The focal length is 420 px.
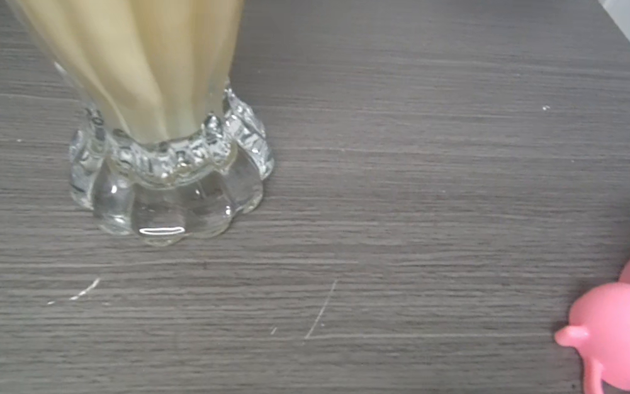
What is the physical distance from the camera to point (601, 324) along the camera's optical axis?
155mm

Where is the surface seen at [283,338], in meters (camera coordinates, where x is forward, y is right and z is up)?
(0.153, -0.012, -0.050)

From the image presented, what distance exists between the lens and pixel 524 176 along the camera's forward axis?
0.732 ft

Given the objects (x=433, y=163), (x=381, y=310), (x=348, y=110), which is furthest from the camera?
(x=348, y=110)

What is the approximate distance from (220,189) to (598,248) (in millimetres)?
174

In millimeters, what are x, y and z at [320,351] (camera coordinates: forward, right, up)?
(151, 2, -54)

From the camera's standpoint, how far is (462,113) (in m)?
0.25

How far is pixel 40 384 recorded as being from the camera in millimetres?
136

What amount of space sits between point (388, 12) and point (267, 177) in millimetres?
178

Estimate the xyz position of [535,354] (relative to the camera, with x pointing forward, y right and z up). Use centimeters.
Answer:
(15.8, 8.5, -5.7)

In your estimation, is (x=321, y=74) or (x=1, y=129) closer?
(x=1, y=129)

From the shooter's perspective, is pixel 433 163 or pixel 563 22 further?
pixel 563 22

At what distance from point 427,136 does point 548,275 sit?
92mm

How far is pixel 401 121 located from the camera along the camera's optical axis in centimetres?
24.3

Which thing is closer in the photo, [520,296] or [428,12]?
[520,296]

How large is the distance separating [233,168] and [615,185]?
0.20 meters

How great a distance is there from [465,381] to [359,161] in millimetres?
111

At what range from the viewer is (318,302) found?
0.16 meters

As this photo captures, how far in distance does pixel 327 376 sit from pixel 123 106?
110mm

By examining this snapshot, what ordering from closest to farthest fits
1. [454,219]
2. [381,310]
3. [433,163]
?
[381,310], [454,219], [433,163]

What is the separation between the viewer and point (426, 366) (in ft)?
0.49

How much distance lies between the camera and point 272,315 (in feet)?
0.52

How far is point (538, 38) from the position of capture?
31.9 cm
